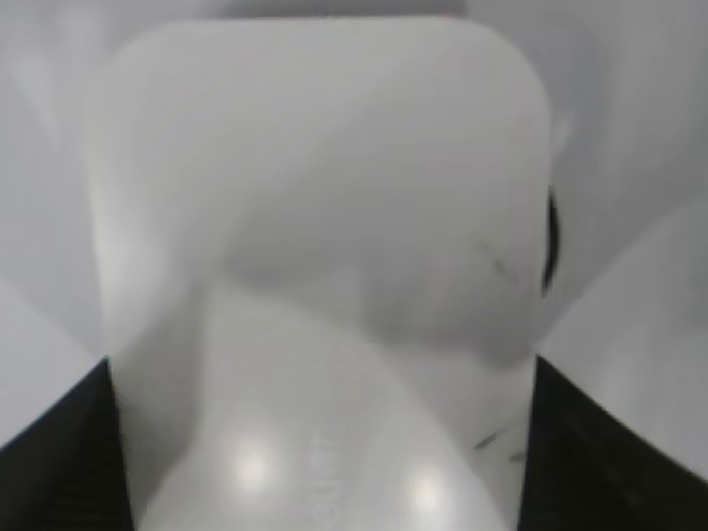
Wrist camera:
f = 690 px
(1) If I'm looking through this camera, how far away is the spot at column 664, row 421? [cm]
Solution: 14.7 cm.
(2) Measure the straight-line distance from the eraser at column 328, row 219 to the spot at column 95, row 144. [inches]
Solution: 1.3 in.
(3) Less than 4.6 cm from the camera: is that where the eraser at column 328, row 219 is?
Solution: No.
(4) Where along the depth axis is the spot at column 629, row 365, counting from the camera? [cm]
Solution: 14.0 cm.
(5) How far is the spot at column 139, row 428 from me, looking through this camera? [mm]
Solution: 102 mm.
